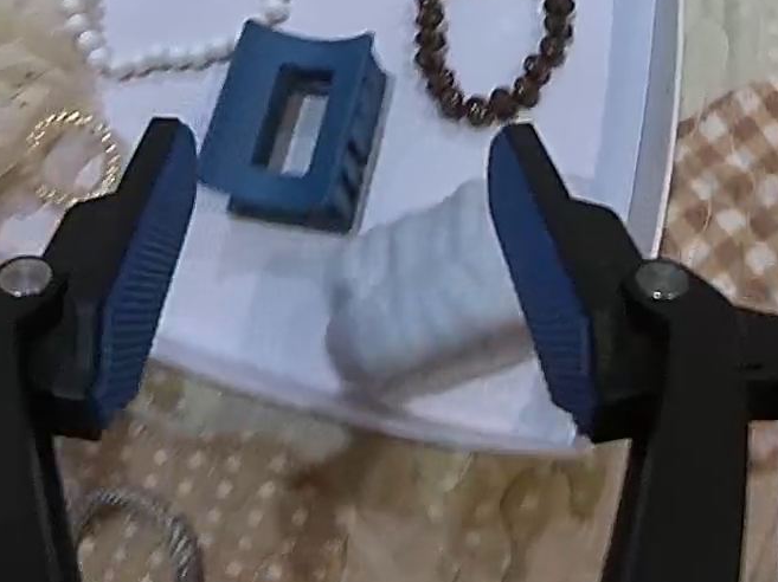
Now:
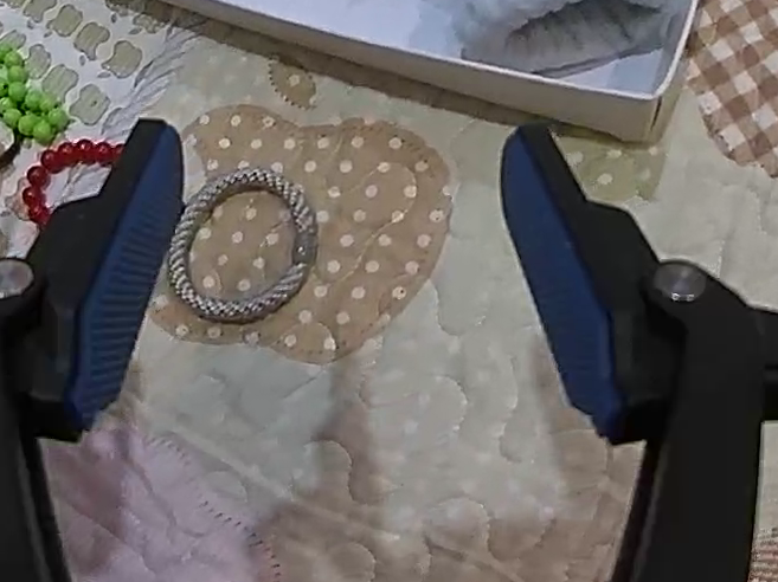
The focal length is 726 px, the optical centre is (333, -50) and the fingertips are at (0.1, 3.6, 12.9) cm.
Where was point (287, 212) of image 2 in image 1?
[166, 537]
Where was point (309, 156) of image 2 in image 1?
[183, 474]
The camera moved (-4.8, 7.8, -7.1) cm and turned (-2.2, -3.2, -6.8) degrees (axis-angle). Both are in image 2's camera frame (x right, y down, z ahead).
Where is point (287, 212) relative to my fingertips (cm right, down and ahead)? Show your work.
Same point in image 1: (166, 537)
Lens distortion: too large to triangulate
Depth ≈ 25.5 cm
Right of the camera ≈ -1.7 cm
Down from the camera ≈ 9.6 cm
From the fingertips = (right, down, depth) - fingertips = (-1.7, 9.6, 25.5) - (0.1, 3.6, 12.9) = (-1.8, 6.0, 12.6) cm
Between the fingers? no
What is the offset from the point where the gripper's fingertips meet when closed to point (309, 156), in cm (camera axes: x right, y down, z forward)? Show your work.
Same point in image 1: (183, 474)
Lens distortion: too large to triangulate
Depth ≈ 26.6 cm
Right of the camera ≈ -0.9 cm
Down from the camera ≈ 7.8 cm
From the fingertips = (right, down, depth) - fingertips = (-0.9, 7.8, 26.6) - (0.1, 3.6, 12.9) = (-1.0, 4.2, 13.7) cm
Between the fingers? no
